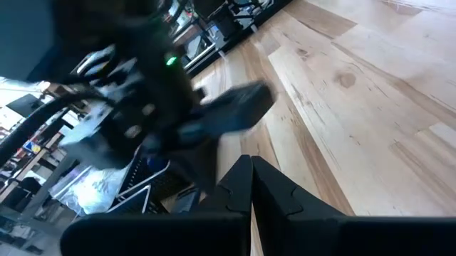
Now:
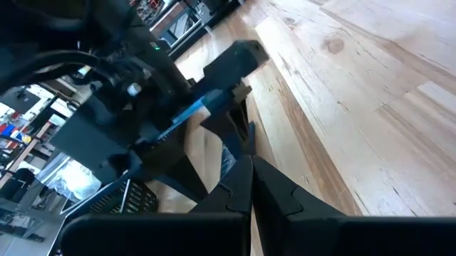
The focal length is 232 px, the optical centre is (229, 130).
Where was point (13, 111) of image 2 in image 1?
[26, 120]
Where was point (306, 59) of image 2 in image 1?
[318, 91]
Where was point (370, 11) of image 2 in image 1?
[380, 49]
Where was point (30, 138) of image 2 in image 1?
[40, 148]
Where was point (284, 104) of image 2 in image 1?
[296, 135]
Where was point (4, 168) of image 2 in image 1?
[11, 176]
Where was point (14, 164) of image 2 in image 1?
[21, 173]
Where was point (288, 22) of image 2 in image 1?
[301, 53]
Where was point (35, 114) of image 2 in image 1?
[46, 124]
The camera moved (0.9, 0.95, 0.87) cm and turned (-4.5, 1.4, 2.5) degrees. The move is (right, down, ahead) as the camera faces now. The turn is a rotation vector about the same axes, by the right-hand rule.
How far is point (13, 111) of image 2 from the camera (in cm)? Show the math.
Same point in image 1: (26, 120)
Lens distortion: small
With the camera's turn undone = (26, 120) rotated by (4.5, -1.4, -2.5) degrees = (14, 110)
Shift in x = 14 - 13 = 1 px, too small to triangulate
Depth by eye: about 332.3 cm
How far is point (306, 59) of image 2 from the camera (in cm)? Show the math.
Same point in image 1: (318, 91)
Lens distortion: small
With the camera's turn undone = (318, 91) rotated by (4.5, -1.4, -2.5) degrees = (311, 69)
Shift in y = 69 - 59 = 10 px
Pixels from centre = 69 - 130 = -61 px
Depth = (focal length * move down - pixels from centre * move ahead) / shift = (232 * 0.95 - (-61) * 0.87) / 10 = (220.4 - (-53.07)) / 10 = 273.47 / 10 = 27.3 cm
